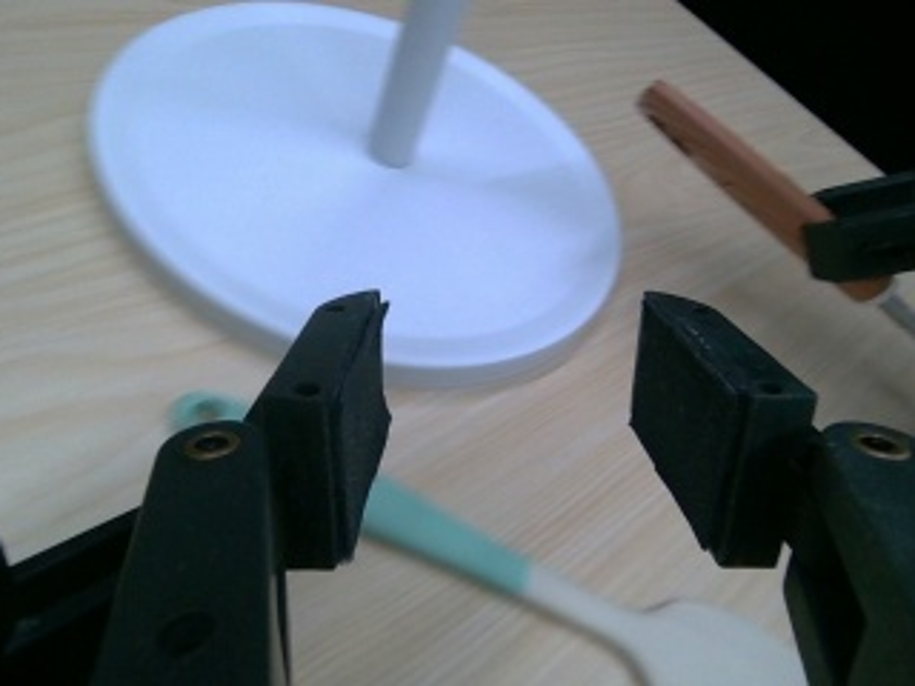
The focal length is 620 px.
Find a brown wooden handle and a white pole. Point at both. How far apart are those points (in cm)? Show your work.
Brown wooden handle: at (750, 178), depth: about 23.1 cm
White pole: at (393, 121), depth: about 23.4 cm
Offset in the image plane: about 13.6 cm
Depth offset = 23.4 - 23.1 = 0.3 cm
Straight-line distance = sqrt(offset in the image plane^2 + depth offset^2) = sqrt(13.6^2 + 0.3^2) = 13.6 cm
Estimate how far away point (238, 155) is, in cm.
22.1
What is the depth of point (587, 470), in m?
0.207
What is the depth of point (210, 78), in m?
0.240
